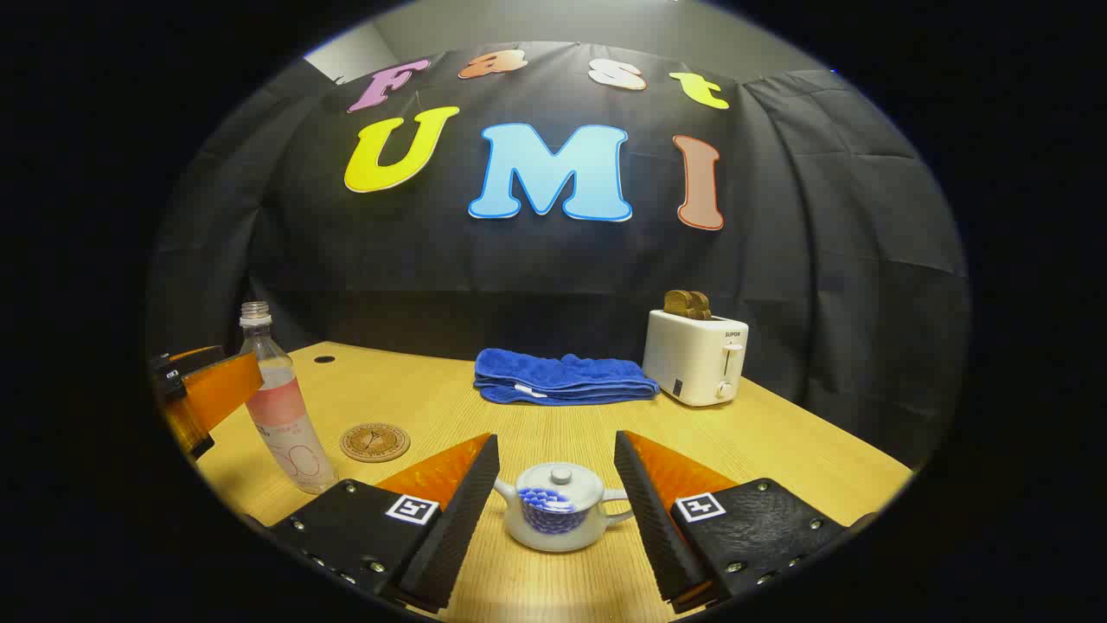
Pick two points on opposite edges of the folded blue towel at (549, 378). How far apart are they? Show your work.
Real span: about 33.2 cm
Endpoints: (474, 375), (657, 384)
Span in pixels = sqrt((657 - 474)^2 + (384 - 375)^2) = 183 px
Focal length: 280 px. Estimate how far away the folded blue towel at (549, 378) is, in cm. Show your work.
Distance from the camera = focal length * real span / span in pixels = 280 * 33.2 / 183 = 50.8 cm
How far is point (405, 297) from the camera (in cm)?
60.9
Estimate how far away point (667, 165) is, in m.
0.584
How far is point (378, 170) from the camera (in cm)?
52.4
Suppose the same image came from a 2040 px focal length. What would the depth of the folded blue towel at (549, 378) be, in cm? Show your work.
Distance from the camera = focal length * real span / span in pixels = 2040 * 33.2 / 183 = 370.1 cm
